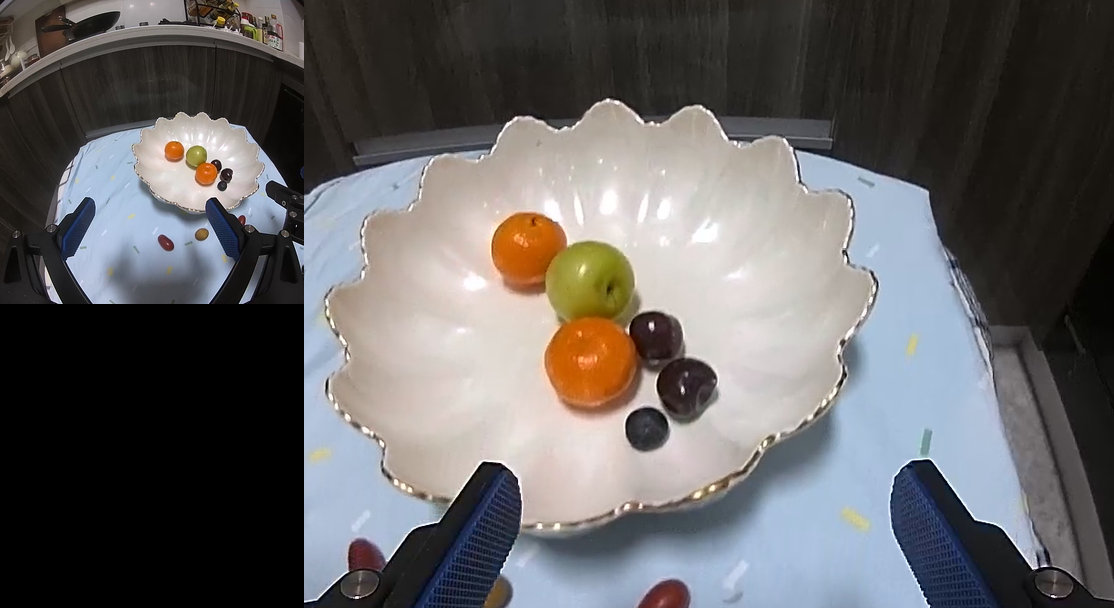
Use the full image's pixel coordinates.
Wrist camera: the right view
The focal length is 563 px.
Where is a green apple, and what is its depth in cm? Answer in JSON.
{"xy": [590, 280], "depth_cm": 29.5}
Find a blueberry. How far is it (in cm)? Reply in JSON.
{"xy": [647, 429], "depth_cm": 26.8}
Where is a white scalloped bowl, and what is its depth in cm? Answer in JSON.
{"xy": [405, 325], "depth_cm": 29.6}
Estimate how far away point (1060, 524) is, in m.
0.70
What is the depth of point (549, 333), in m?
0.32
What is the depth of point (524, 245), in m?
0.32
